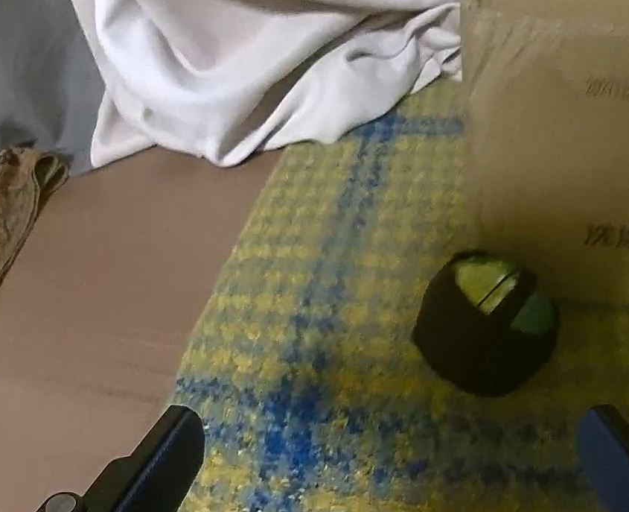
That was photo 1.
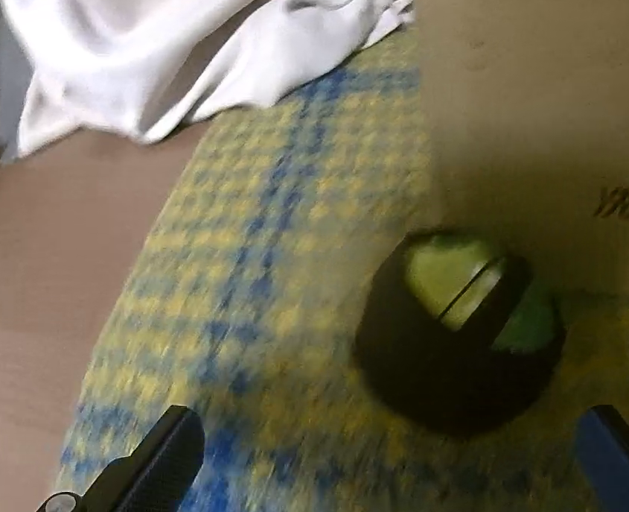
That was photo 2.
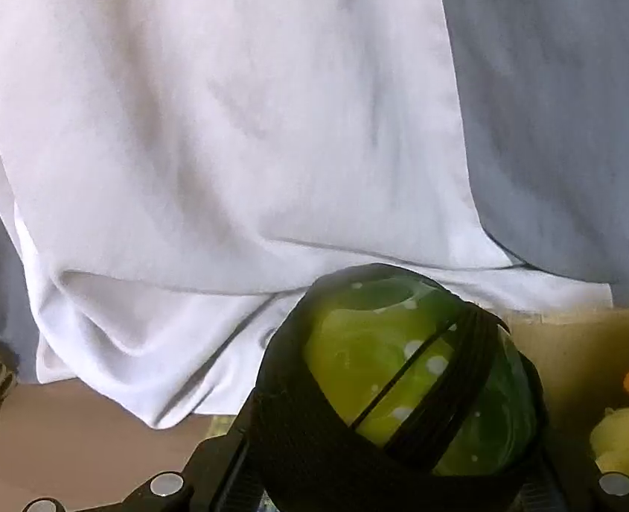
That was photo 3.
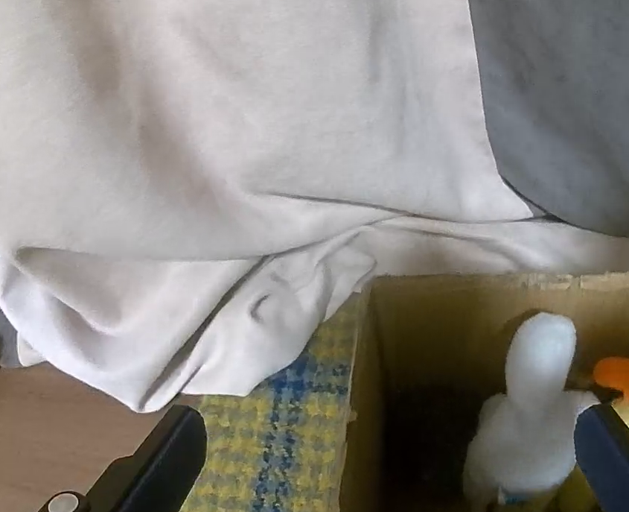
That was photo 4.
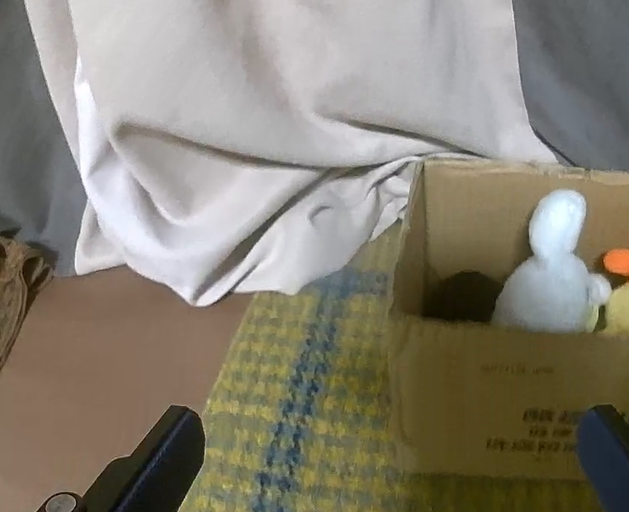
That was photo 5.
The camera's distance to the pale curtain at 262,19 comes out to 34.9 centimeters.
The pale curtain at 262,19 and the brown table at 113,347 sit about 34.0 centimeters from each other.
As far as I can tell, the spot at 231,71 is 32.7 centimeters from the camera.
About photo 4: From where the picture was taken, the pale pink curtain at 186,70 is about 28.6 centimeters away.
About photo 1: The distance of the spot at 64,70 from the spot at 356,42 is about 41.3 centimeters.
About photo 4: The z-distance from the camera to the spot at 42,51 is 20.3 centimeters.
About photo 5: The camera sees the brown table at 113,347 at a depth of 43.6 centimeters.
